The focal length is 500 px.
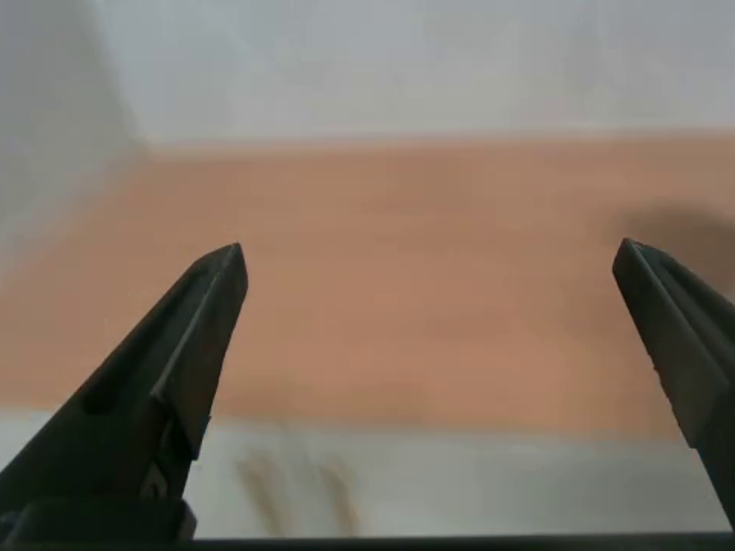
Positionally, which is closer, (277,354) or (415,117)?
(277,354)

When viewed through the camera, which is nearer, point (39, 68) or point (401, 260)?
point (401, 260)

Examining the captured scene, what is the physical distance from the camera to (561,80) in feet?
2.564

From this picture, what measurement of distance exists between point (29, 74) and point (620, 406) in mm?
873

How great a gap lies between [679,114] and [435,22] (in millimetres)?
428

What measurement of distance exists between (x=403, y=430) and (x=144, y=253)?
343 millimetres

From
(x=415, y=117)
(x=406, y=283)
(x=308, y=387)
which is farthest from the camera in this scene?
(x=415, y=117)

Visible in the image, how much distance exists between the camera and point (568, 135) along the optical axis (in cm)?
74.0

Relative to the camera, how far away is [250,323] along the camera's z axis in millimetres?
446

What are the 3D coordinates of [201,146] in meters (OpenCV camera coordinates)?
(-0.254, -0.199, 0.781)

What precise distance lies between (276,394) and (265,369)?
2.8 cm

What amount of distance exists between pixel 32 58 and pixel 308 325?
642 millimetres

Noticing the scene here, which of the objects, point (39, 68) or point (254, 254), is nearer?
point (254, 254)

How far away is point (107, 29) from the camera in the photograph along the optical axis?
80.5 cm

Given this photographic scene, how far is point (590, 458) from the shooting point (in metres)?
0.329

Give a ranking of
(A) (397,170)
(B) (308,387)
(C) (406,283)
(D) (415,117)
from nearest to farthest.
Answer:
1. (B) (308,387)
2. (C) (406,283)
3. (A) (397,170)
4. (D) (415,117)

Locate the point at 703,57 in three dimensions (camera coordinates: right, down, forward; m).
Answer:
(0.522, -0.340, 0.734)

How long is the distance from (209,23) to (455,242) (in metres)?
0.553

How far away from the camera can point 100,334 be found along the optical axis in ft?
1.484

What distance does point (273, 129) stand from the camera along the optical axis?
0.872 meters

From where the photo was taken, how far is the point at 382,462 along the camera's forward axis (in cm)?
44.9

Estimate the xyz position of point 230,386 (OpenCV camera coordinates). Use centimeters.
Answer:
(-10.6, 8.7, 39.2)

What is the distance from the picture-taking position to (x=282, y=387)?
1.271ft
